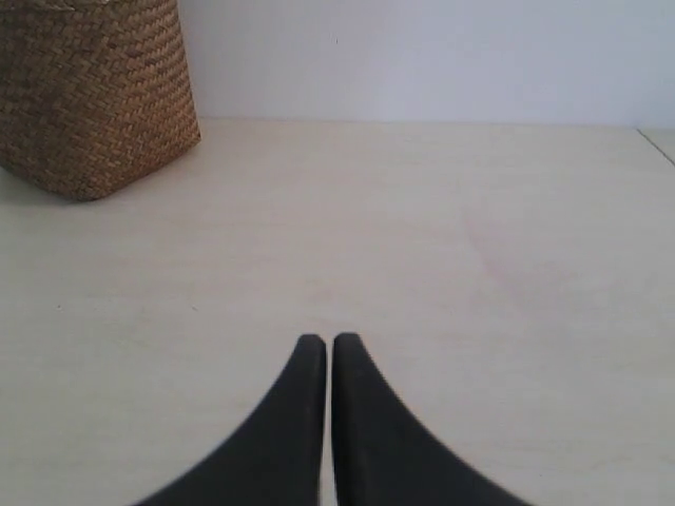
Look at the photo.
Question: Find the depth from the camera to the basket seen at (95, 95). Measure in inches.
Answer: About 17.5 in.

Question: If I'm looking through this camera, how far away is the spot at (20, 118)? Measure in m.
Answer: About 0.444 m.

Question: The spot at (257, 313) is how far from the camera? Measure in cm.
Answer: About 38.0 cm.

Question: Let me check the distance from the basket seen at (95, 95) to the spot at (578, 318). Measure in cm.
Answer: About 42.4 cm.

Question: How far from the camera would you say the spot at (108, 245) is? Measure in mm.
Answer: About 449 mm.

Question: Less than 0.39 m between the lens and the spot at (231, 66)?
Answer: No.

